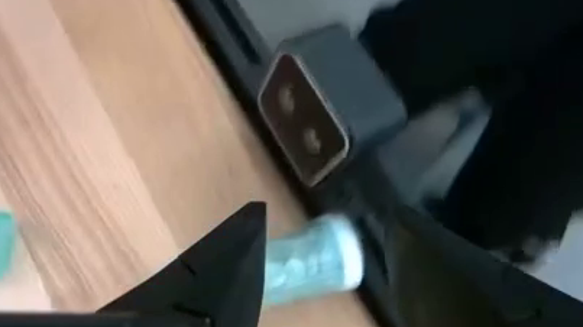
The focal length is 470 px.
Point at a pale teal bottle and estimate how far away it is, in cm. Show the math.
Pixel: (311, 259)
Endpoints: (303, 229), (317, 296)
Apparent span = √((317 − 303)² + (296 − 229)²) = 68 px
Real span ≈ 2.4 cm
Depth = focal length × real span ÷ apparent span = 470 × 2.4 ÷ 68 = 16.6 cm
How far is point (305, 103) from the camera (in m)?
0.161
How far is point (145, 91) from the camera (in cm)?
20.1
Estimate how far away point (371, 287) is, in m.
0.185
